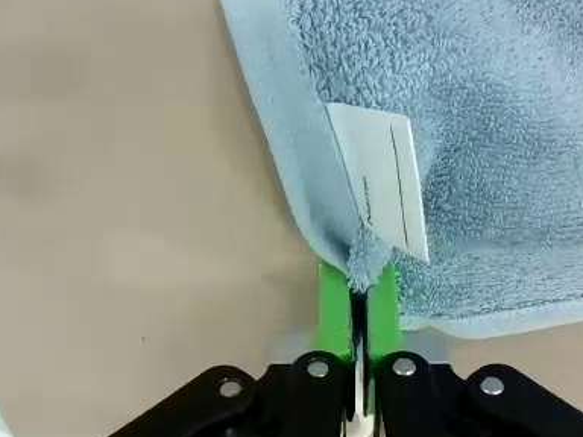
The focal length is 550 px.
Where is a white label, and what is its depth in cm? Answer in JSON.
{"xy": [380, 182], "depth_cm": 13.4}
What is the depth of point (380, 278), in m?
0.142
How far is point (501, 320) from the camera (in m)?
0.162
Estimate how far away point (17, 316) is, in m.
0.167
